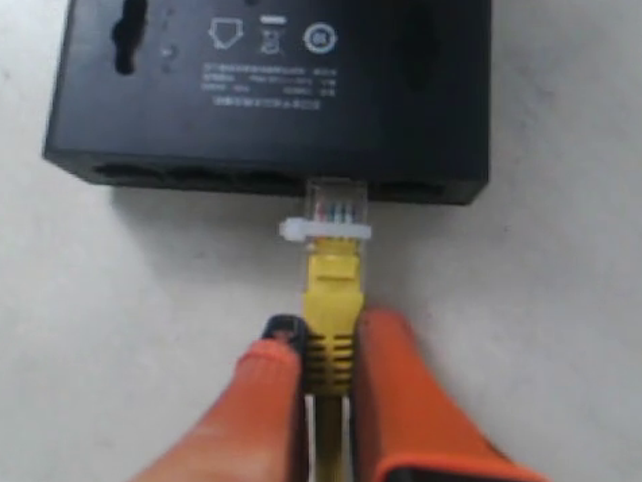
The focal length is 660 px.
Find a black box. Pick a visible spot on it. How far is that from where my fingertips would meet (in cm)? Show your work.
Where the fingertips would meet: at (333, 364), depth ≈ 12.0 cm
Black box: at (244, 54), depth ≈ 12.6 cm
Ahead = object depth - fingertip depth = 12.6 - 12.0 = 0.6 cm
Right of the fingertips ≈ -1.7 cm
Down from the fingertips ≈ -5.7 cm
Straight-line distance = √(ahead² + right² + down²) = √(0.6² + (-1.7)² + (-5.7)²) = 6.0 cm
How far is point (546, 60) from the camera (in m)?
0.149
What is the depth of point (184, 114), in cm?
12.5
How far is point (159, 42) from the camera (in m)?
0.127
